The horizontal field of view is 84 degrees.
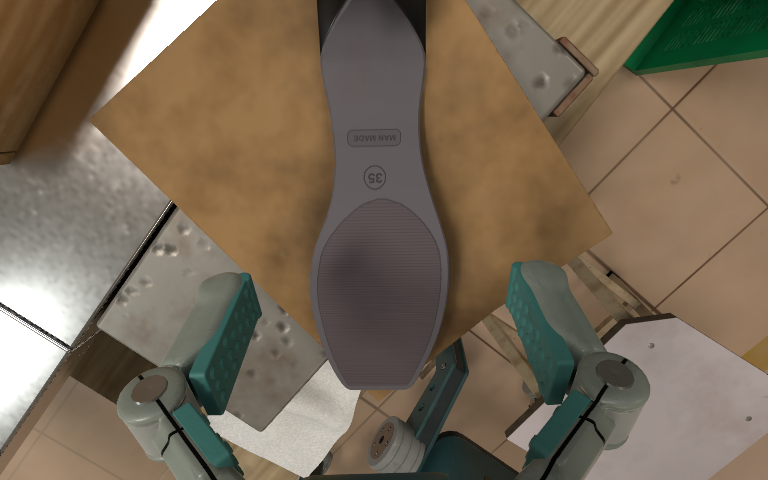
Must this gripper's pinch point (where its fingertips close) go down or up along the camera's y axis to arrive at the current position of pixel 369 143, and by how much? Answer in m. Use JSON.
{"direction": "up", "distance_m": 0.054}

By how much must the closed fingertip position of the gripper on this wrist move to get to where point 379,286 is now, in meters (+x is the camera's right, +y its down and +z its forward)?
(-0.001, 0.008, 0.067)

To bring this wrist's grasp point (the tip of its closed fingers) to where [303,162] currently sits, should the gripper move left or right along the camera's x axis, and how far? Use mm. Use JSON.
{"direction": "left", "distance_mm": 36}

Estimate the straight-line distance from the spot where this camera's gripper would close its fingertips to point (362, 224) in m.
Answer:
0.063

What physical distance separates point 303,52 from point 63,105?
4.43 inches

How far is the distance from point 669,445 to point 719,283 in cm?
63.2

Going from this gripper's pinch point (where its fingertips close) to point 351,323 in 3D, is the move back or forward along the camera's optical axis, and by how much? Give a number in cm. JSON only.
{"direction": "forward", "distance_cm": 7.6}

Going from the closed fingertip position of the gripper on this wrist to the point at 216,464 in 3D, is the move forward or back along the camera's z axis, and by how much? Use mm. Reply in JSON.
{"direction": "back", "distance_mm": 46}

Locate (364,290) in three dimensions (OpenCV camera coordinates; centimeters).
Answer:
(-0.9, 2.2, 18.7)

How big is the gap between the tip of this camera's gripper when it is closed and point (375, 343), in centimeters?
9.1

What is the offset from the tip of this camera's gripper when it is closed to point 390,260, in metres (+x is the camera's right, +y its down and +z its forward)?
(0.003, -0.004, 0.062)

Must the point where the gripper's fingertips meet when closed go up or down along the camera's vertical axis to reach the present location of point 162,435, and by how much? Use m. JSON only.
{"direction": "down", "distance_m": 0.024}

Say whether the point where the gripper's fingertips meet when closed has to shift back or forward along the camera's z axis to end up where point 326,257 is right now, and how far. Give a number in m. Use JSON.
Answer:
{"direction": "forward", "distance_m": 0.062}

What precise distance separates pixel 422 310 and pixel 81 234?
0.171m

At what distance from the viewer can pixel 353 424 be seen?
1146 millimetres

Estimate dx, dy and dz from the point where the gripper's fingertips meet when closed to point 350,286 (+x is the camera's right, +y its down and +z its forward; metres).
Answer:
(-0.014, 0.008, 0.067)

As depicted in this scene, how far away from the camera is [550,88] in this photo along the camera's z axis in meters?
0.186

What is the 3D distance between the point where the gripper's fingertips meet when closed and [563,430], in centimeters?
5.9

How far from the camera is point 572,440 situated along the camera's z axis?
0.073 meters

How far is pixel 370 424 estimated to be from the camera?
3.756ft
